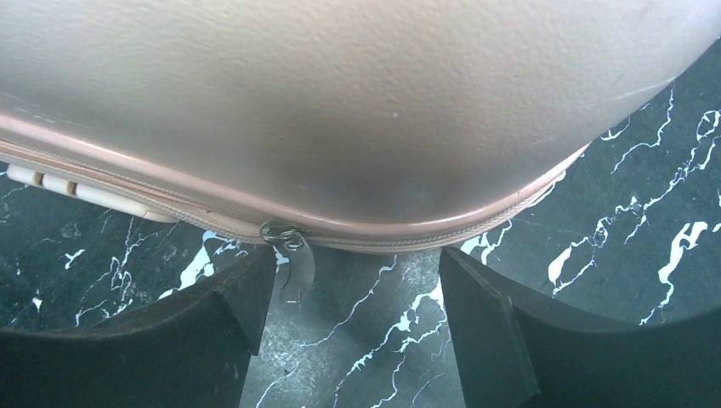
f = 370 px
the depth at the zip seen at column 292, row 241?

12.5 cm

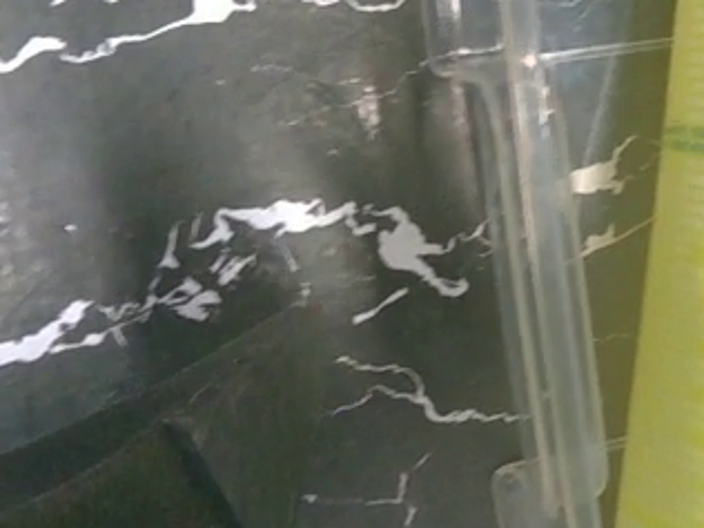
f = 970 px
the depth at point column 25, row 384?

18.4 cm

